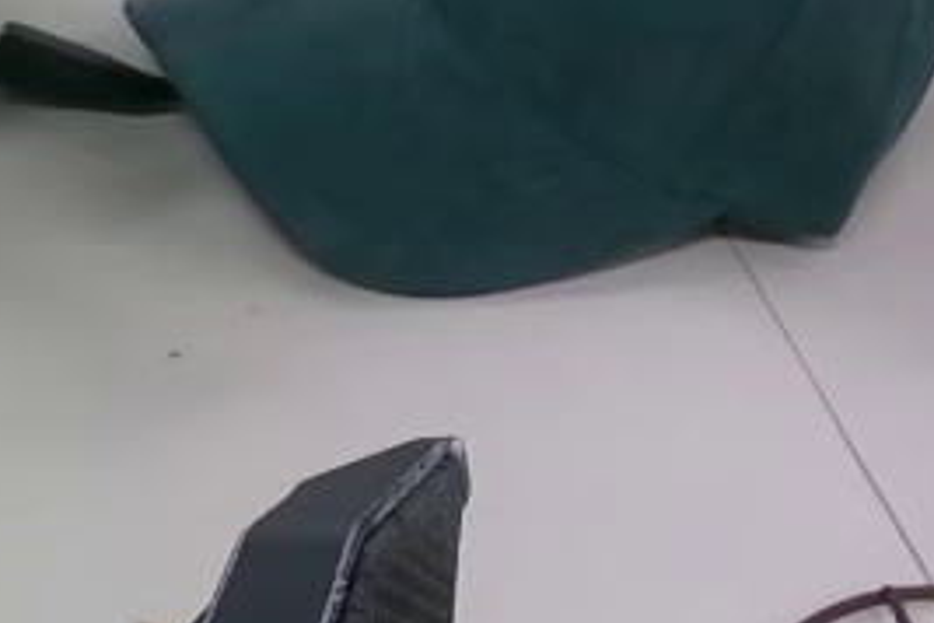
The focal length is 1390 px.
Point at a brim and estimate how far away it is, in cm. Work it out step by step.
Location: (372, 134)
Endpoints: (302, 246), (469, 57)
Size in pixels = √((469 - 302)² + (246 - 57)²) = 252 px
True size ≈ 6.9 cm
Distance = focal length · true size / size in pixels = 1390 · 6.9 / 252 = 38.1 cm
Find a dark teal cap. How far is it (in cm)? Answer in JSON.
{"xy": [652, 12], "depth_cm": 38.0}
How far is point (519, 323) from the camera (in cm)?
38.6
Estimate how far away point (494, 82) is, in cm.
37.9
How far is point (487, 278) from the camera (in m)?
0.384
